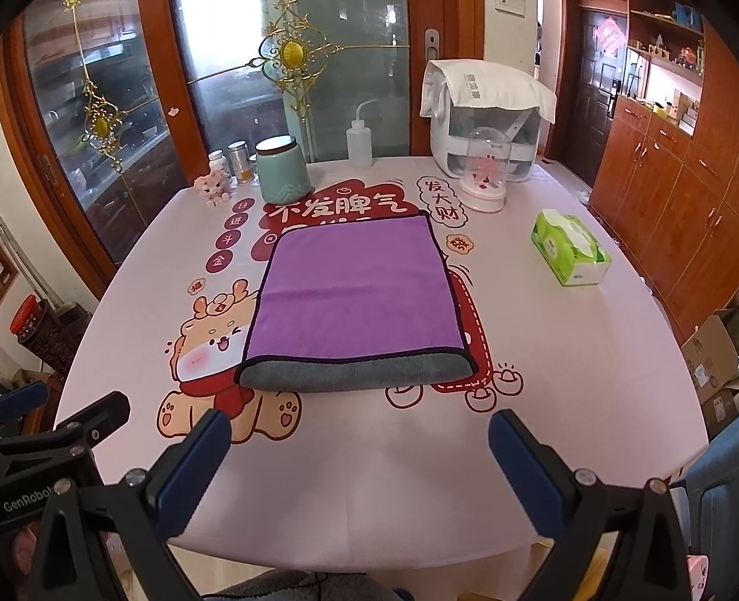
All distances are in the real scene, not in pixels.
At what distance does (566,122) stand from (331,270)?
3.585 metres

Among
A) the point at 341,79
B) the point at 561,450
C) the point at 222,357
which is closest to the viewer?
the point at 561,450

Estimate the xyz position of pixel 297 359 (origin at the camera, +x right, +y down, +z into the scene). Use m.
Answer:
(-0.089, 0.072, 0.365)

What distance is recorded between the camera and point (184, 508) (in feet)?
0.206

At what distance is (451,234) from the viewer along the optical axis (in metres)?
0.543

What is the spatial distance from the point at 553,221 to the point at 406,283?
295 mm

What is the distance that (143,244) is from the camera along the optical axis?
0.604m

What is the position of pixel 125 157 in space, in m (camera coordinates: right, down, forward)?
(-1.401, -0.874, 1.215)

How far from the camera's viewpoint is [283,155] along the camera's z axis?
55.7 cm

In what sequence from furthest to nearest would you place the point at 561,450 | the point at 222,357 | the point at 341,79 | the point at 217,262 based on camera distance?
the point at 341,79 → the point at 217,262 → the point at 222,357 → the point at 561,450

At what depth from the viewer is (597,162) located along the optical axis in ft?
7.202

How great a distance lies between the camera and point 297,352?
38.1cm

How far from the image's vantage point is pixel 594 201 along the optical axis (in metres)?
1.813

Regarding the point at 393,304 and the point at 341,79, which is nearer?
the point at 393,304

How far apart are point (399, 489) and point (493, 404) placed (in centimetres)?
14.7

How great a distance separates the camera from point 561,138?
263.3cm

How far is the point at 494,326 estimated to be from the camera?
0.404 m

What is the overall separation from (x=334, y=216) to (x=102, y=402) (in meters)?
0.540

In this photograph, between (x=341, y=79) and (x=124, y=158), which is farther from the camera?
(x=124, y=158)

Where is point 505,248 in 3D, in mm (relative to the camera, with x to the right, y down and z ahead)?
(246, -96, 514)

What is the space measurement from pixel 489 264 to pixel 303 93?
64.5cm

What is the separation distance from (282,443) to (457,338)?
25.2 cm

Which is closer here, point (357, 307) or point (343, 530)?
point (343, 530)
